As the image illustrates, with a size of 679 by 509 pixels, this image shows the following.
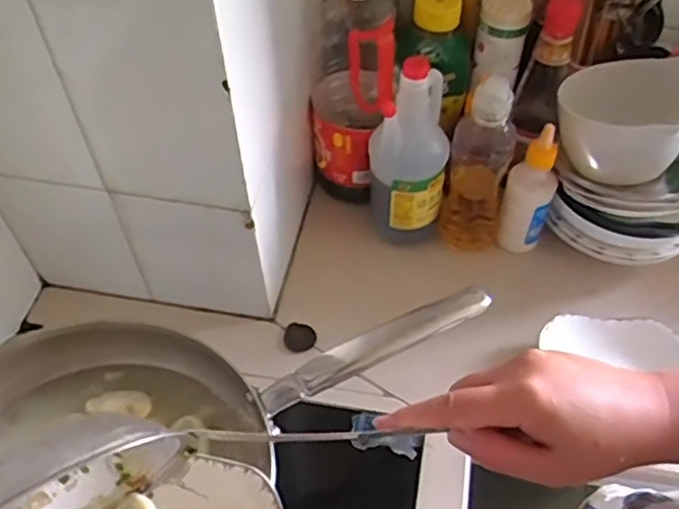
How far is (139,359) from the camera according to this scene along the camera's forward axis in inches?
24.32

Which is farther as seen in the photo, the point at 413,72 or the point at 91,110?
the point at 413,72

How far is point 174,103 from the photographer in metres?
0.563

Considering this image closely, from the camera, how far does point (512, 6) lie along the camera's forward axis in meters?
0.769

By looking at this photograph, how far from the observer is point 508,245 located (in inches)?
33.45

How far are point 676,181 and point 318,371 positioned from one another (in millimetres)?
512

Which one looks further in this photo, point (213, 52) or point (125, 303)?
point (125, 303)

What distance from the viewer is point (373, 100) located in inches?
31.55

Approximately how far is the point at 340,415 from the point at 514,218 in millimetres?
323

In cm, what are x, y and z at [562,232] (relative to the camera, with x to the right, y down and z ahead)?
(28.1, -2.6, 82.3)

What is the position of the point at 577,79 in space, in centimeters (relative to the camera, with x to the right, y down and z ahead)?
(27.9, -20.4, 77.9)

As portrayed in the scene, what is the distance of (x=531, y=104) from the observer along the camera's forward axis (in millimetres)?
882

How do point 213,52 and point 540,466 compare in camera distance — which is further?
point 213,52

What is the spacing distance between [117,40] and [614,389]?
0.432m

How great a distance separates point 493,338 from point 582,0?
15.66 inches

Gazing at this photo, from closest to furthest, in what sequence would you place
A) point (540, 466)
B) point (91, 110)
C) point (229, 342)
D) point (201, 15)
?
point (540, 466), point (201, 15), point (91, 110), point (229, 342)

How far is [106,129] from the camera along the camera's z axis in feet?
1.985

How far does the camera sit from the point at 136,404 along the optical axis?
61.8 cm

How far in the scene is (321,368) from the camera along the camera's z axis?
22.51 inches

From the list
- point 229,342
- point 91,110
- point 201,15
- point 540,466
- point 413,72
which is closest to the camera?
point 540,466

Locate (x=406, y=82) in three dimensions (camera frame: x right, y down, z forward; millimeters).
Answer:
(69, -173, 687)

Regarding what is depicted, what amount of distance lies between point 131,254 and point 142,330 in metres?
0.165

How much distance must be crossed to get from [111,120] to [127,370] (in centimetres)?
22.5
